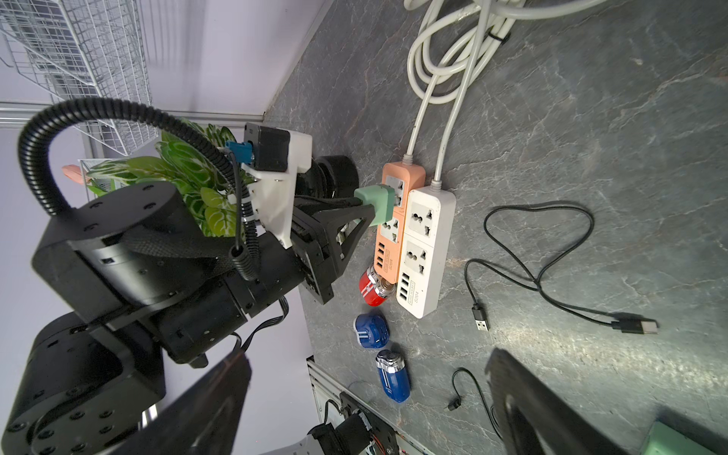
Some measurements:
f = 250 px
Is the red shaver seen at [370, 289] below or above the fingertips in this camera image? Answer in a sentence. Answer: The red shaver seen at [370, 289] appears above the fingertips in the camera image.
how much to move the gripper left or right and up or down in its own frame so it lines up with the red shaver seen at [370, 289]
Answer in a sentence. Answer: To center the red shaver seen at [370, 289] on the tool axis, the gripper moves 0.005 metres to the right and 0.188 metres down.
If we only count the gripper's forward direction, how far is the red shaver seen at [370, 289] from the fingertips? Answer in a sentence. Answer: Counting only the direction the gripper points, the red shaver seen at [370, 289] is ahead of the jaw tips by 0.260 metres.
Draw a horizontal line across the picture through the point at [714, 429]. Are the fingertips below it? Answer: No.
